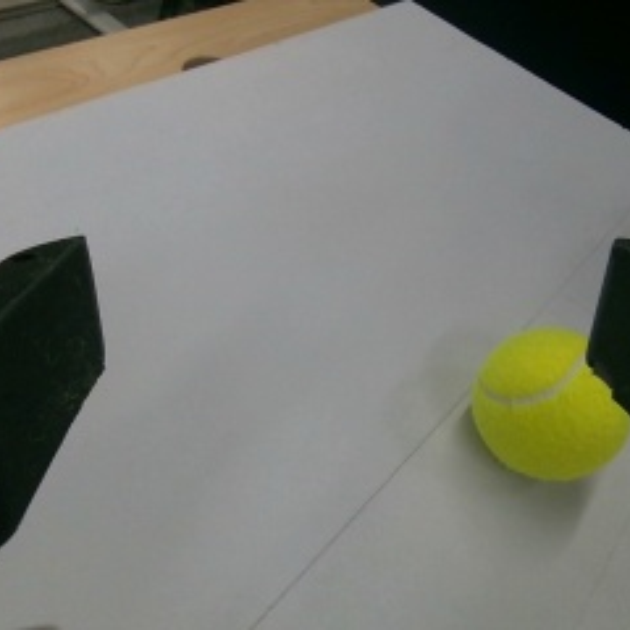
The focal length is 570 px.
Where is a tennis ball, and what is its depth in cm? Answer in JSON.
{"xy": [547, 413], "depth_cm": 22.6}
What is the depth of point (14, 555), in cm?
20.4
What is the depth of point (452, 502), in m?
0.251
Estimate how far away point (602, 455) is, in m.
0.229
